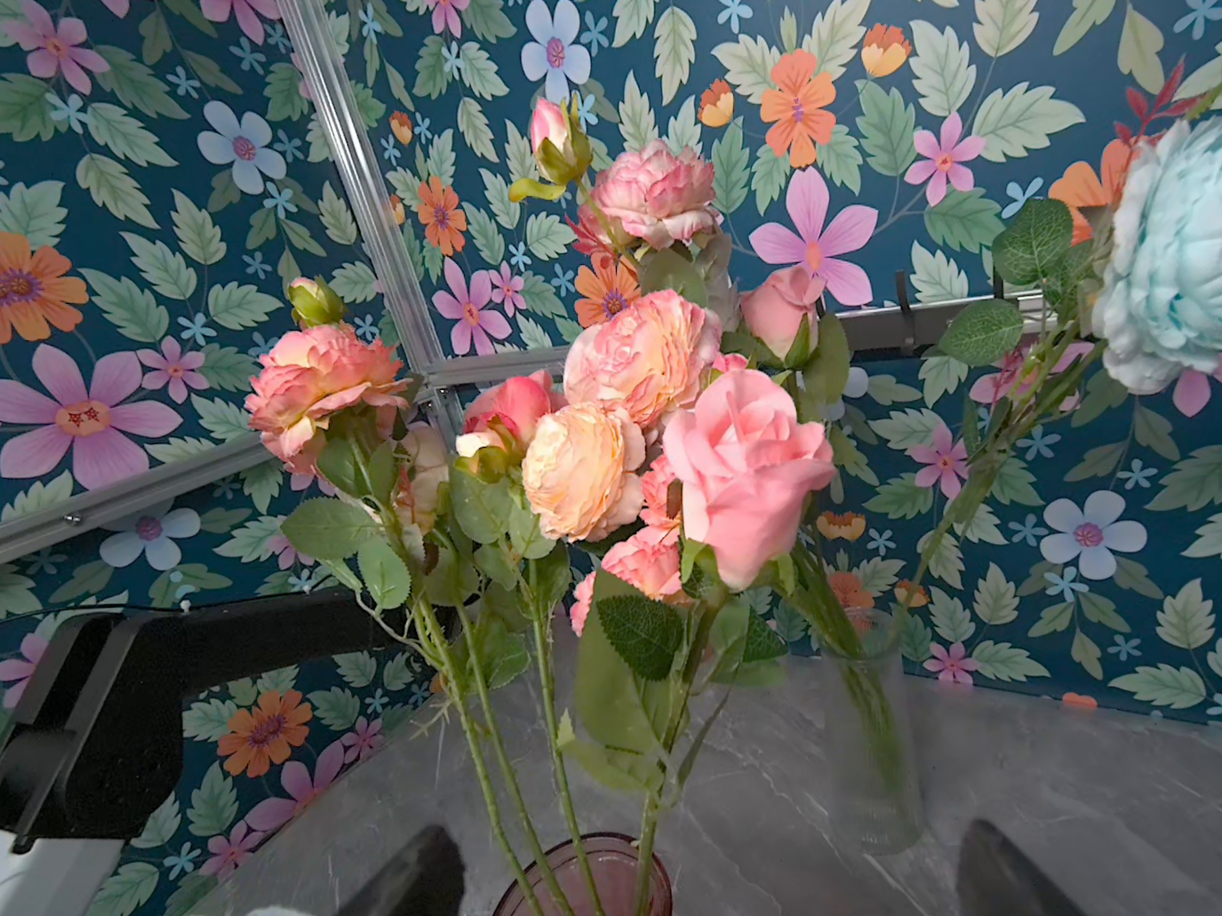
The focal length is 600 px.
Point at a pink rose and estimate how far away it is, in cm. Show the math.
Location: (747, 459)
Edge pixels: (693, 408), (796, 530)
Size in pixels = sqrt((796 - 693)**2 + (530 - 408)**2) = 160 px
True size ~ 5.0 cm
Depth = focal length * true size / size in pixels = 600 * 5.0 / 160 = 18.8 cm
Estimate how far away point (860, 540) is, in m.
0.71
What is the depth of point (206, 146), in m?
0.67
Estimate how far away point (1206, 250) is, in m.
0.18
